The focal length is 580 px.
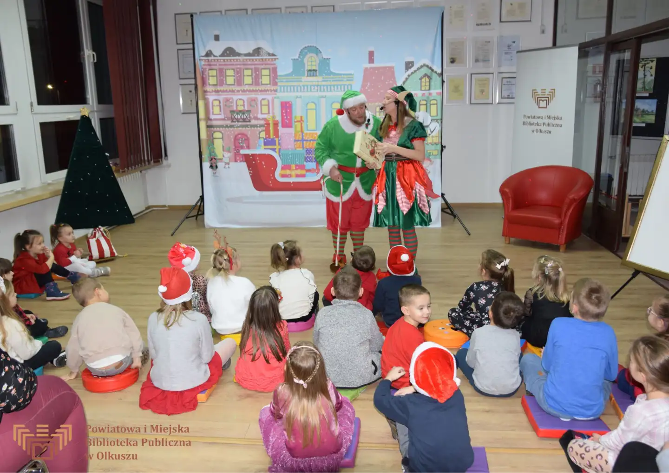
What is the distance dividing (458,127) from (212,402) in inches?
227

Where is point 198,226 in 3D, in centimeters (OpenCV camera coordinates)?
(-170, -13, 722)

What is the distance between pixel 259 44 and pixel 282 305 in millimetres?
4120

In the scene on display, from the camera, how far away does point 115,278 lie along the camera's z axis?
5195 mm

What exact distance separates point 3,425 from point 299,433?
3.17 ft

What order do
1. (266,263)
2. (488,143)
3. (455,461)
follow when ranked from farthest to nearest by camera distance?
(488,143), (266,263), (455,461)

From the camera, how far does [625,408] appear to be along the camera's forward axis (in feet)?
9.16

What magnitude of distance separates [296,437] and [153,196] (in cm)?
671

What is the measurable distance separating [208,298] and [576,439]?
7.27 ft

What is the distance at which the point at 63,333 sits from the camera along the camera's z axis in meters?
3.93

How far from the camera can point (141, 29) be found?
296 inches

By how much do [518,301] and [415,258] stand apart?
2.64m

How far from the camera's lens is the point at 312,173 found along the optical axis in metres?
7.00

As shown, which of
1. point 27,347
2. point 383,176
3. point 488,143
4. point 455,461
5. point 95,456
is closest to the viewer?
point 455,461

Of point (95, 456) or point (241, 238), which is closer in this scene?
point (95, 456)

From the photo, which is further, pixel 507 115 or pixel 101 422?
pixel 507 115

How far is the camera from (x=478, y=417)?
2.83 metres

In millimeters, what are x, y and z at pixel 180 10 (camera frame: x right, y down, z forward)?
(-2034, -2976, 7645)

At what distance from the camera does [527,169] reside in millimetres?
6363

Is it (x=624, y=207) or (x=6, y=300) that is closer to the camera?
(x=6, y=300)

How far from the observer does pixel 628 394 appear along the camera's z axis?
2908 millimetres

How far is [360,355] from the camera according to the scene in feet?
9.59

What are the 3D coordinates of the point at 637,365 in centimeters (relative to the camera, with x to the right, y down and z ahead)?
(112, 48, 214)
